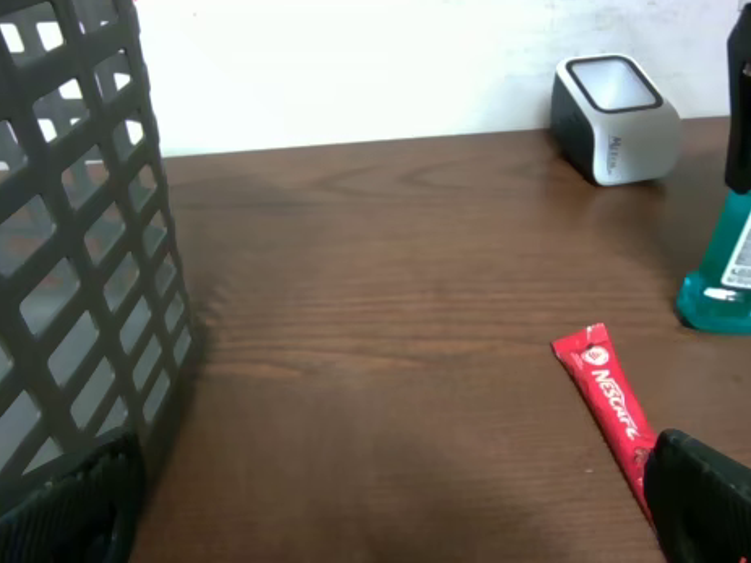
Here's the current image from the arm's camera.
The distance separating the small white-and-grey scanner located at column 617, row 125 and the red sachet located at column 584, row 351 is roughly 0.237 metres.
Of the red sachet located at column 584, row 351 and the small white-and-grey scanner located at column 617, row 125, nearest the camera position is the red sachet.
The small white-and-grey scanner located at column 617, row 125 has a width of 0.117 metres.
